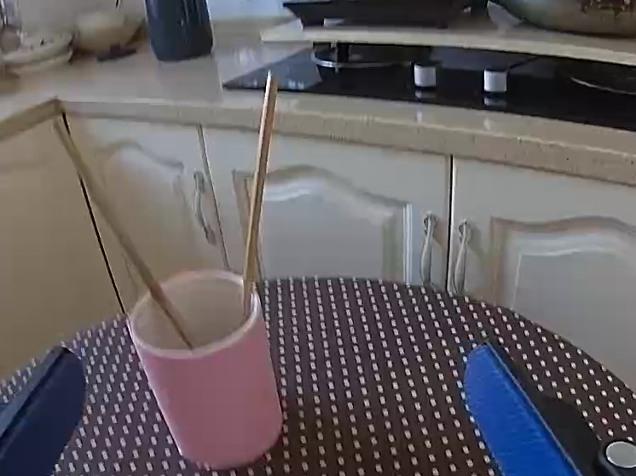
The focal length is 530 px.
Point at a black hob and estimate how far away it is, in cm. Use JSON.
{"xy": [486, 82], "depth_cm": 63.7}
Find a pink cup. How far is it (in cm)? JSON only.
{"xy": [209, 371], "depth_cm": 28.5}
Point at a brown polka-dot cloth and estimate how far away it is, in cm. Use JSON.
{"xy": [401, 448], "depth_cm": 32.2}
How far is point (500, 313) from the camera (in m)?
0.426
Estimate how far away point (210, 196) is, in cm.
90.1
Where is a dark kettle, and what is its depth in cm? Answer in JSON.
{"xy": [179, 9], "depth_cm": 110.6}
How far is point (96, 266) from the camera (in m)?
1.207
